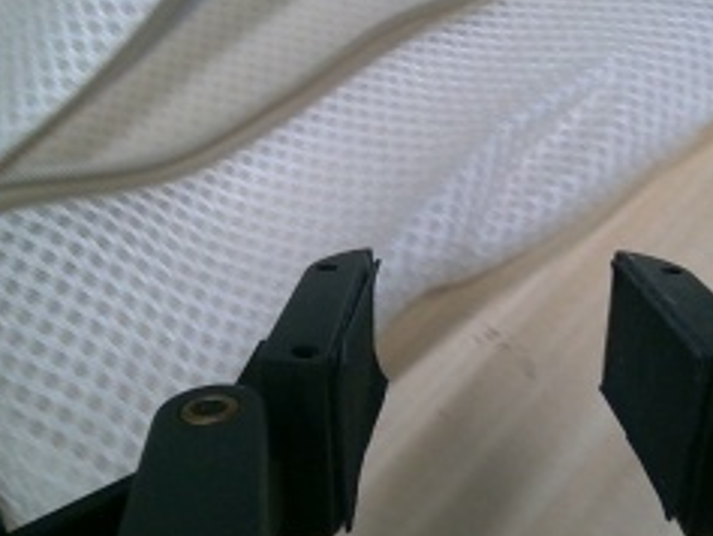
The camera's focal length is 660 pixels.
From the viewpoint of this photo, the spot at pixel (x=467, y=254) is 15 cm away.
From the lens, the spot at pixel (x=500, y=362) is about 14 cm away.
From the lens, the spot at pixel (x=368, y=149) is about 16 cm away.
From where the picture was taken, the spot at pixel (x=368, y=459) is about 13 cm away.
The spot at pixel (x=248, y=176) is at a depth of 16 cm.
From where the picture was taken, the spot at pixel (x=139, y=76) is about 17 cm away.
